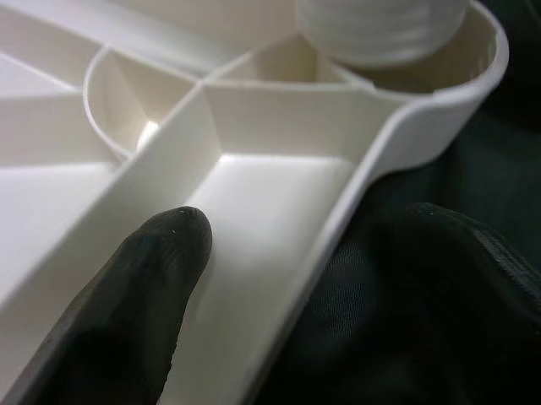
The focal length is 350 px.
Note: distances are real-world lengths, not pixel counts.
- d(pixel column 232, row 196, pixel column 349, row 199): 5 cm
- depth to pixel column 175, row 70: 12 cm
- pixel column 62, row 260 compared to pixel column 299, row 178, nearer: pixel column 62, row 260
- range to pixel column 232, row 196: 12 cm
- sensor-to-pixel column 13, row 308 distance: 7 cm
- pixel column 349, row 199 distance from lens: 8 cm
